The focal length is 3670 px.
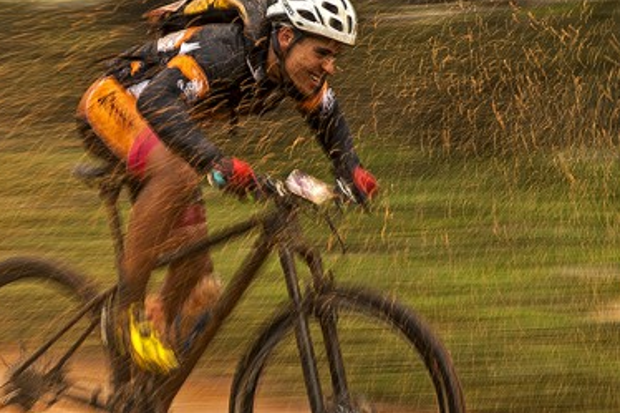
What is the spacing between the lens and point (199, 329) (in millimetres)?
11702

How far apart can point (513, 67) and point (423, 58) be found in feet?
3.21

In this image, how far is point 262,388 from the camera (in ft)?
37.8

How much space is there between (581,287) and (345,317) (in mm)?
8798

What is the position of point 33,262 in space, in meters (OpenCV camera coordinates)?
(-0.97, 0.20, 12.84)

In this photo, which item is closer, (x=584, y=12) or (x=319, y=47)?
(x=319, y=47)

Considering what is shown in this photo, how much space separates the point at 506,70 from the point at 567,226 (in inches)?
143

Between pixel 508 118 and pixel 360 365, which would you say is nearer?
pixel 360 365

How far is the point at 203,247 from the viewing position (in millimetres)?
11488

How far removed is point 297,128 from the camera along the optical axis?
87.6 ft

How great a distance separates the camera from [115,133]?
11897mm

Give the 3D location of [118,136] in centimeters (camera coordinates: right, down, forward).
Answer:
(-62, -23, 1187)

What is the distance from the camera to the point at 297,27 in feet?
36.0

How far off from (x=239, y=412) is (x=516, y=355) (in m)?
5.93

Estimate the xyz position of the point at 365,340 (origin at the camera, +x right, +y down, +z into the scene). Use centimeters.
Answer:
(17, 41, 1119)

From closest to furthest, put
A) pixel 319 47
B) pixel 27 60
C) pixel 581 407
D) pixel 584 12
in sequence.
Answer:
pixel 319 47, pixel 581 407, pixel 584 12, pixel 27 60

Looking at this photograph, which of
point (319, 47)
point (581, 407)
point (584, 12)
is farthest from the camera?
point (584, 12)

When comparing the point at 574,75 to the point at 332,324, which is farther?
the point at 574,75

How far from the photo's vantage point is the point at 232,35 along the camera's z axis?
11.4 meters

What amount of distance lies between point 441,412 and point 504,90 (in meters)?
15.8

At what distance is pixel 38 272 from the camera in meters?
12.8

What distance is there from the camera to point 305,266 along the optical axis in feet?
36.8

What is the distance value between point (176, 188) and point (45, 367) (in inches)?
60.9
